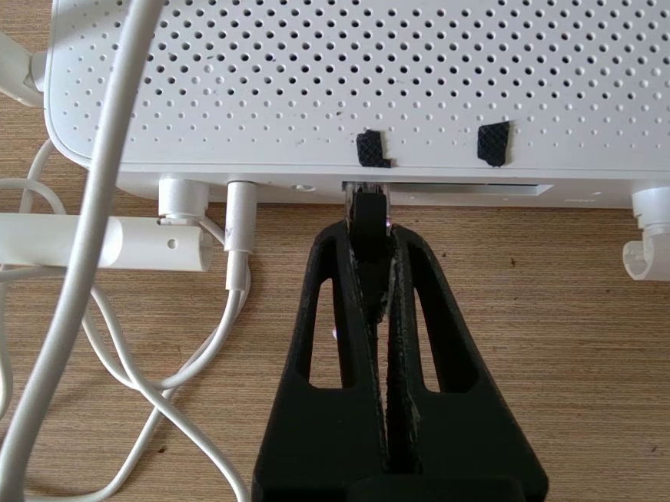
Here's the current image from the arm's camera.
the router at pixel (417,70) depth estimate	5.0 in
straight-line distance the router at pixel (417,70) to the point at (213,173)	2.3 in
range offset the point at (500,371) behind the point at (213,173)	0.8 in
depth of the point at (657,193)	5.2 in
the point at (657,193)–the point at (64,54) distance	6.4 in
